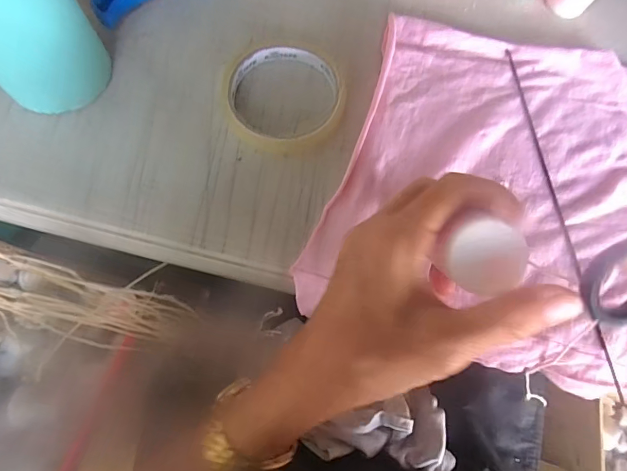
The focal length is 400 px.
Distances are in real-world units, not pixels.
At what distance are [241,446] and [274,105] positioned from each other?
0.718 ft

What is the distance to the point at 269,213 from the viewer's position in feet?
0.877

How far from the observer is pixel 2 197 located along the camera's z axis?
27.1 cm

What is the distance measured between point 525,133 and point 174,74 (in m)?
0.257

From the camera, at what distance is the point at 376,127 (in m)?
0.282

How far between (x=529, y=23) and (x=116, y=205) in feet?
1.163

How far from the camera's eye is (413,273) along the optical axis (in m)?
0.170

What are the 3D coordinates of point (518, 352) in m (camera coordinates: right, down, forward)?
(0.131, 0.075, 0.259)

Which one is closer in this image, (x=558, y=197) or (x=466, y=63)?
(x=558, y=197)

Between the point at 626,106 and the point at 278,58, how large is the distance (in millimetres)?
265

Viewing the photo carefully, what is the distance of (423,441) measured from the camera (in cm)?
35.9

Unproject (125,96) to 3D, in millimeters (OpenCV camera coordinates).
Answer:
(-134, -99, 288)

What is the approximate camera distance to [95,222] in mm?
268

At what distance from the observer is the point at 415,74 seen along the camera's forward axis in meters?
0.303

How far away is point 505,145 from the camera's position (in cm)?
28.8

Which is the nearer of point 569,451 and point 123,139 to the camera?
point 123,139

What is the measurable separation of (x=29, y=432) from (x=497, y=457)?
0.428 meters

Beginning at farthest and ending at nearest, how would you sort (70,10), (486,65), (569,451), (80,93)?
(569,451) → (486,65) → (80,93) → (70,10)

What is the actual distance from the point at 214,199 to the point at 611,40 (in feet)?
1.146

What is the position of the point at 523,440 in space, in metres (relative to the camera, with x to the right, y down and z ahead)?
(0.197, 0.193, 0.380)

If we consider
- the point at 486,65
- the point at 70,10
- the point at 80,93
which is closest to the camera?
the point at 70,10

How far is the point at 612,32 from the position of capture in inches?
13.30

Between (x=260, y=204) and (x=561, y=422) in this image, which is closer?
(x=260, y=204)
